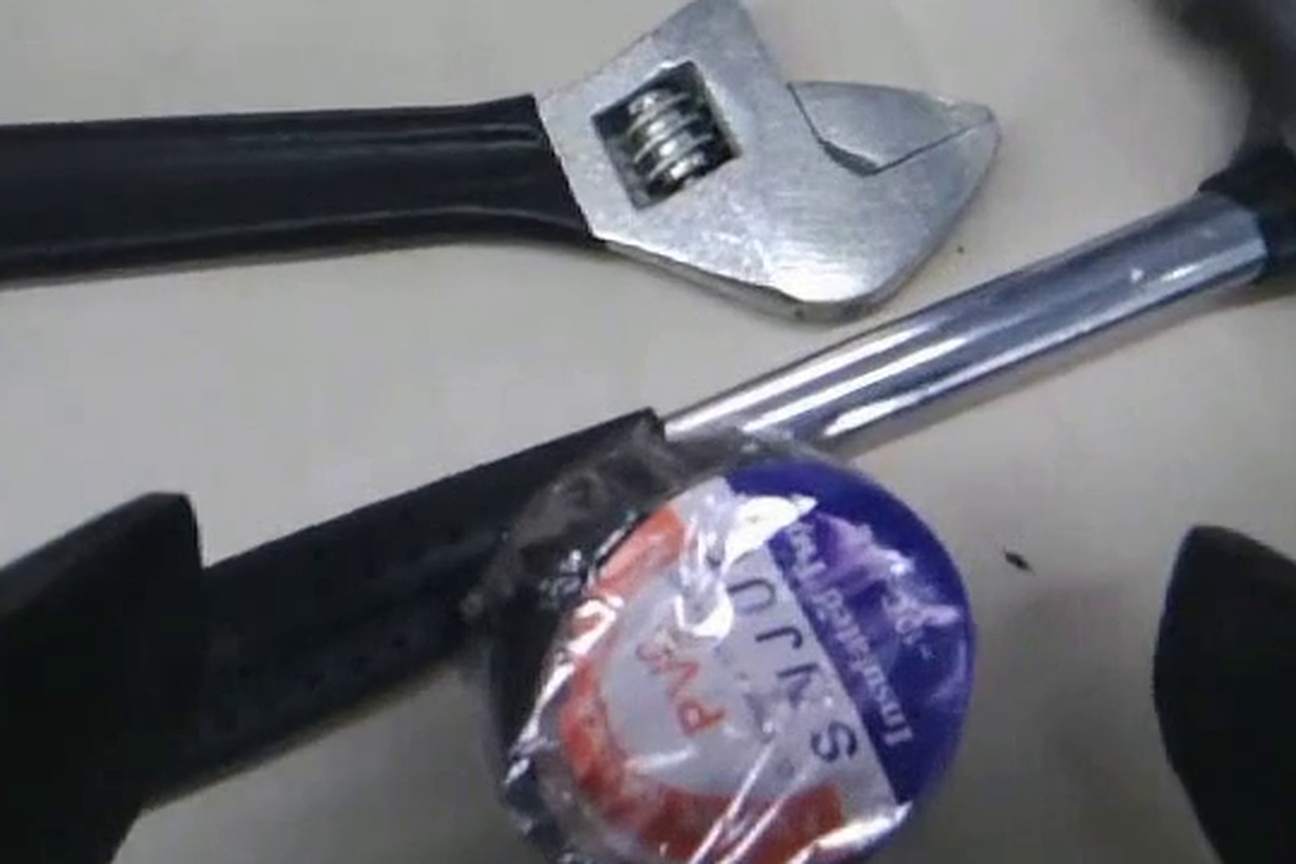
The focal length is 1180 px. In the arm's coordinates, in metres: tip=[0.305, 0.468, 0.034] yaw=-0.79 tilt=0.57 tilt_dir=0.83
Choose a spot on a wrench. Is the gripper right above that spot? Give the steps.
Wrench: at (795, 198)
Going straight down, the gripper lands at: (673, 633)
Offset right in the picture ≈ 0.017 m
Offset up in the picture ≈ 0.059 m
Picture right, in the arm's axes = (cos(yaw), sin(yaw)) = (cos(-0.79), sin(-0.79)) = (0.704, -0.710)
Picture up, in the arm's axes = (-sin(yaw), cos(yaw)) = (0.710, 0.704)
Move = offset right × picture right + offset up × picture up = 0.017 × (0.704, -0.710) + 0.059 × (0.710, 0.704) = (0.054, 0.029) m
Target = tip + move = (0.305, 0.468) + (0.054, 0.029) = (0.359, 0.497) m
Length of the move = √(0.054² + 0.029²) = 0.061 m
Lined up (within 0.02 m)? 0.061 ≥ 0.02, so no
